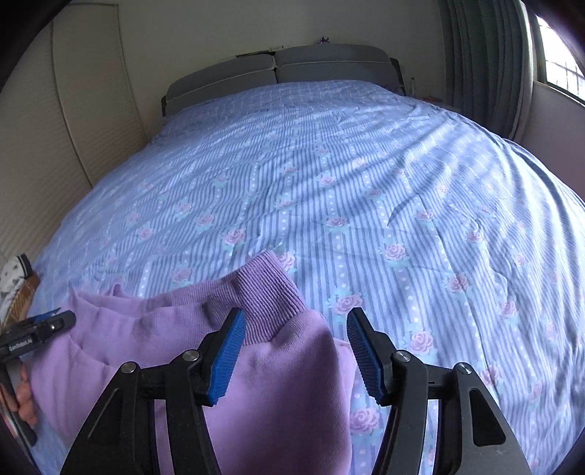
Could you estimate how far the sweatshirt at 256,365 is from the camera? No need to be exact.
122 mm.
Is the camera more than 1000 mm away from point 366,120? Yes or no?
No.
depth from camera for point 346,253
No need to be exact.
195 mm.
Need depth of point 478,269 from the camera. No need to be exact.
161 mm.
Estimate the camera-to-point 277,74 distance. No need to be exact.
1221 mm.
